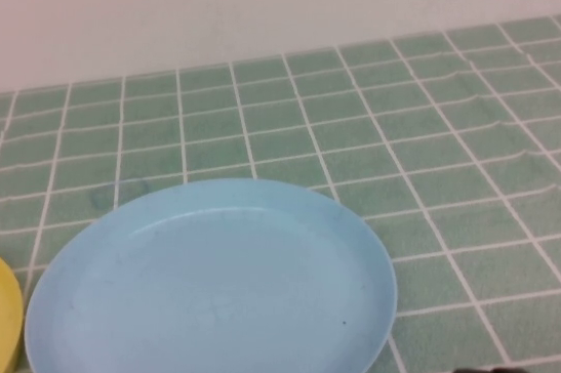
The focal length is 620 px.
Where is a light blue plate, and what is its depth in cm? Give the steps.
Location: (219, 308)
Edges: (28, 352), (394, 276)
Size in pixels = sqrt((394 - 28)^2 + (352 - 276)^2) = 374 px
True size: about 18.9 cm
Depth = focal length * true size / size in pixels = 620 * 18.9 / 374 = 31.3 cm
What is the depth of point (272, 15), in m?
0.513
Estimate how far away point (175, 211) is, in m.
0.390
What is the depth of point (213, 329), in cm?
32.4
